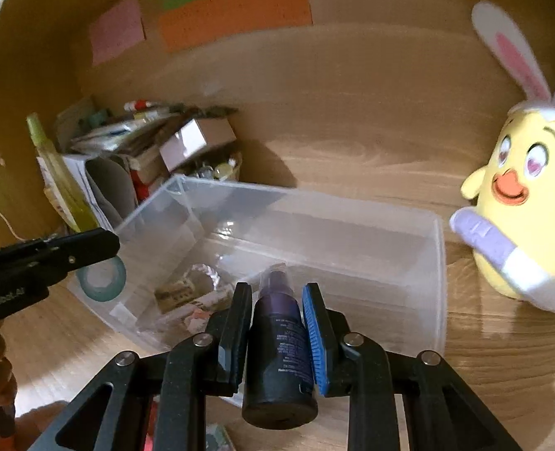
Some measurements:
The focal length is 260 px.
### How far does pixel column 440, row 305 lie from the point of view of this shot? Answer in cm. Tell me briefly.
From the viewpoint of this photo, pixel column 440, row 305 is 11.4 centimetres away.

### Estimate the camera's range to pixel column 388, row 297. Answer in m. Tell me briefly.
The estimated depth of pixel column 388, row 297 from the camera is 0.203 metres.

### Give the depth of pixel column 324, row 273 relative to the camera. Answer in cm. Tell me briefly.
Measured from the camera, pixel column 324, row 273 is 23.4 centimetres away.

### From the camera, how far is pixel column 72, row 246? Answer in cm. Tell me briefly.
Pixel column 72, row 246 is at a depth of 12.1 centimetres.

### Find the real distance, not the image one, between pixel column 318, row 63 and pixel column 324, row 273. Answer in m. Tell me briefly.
Taking depth into account, pixel column 318, row 63 and pixel column 324, row 273 are 0.219 metres apart.

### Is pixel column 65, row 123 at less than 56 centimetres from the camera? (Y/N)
Y

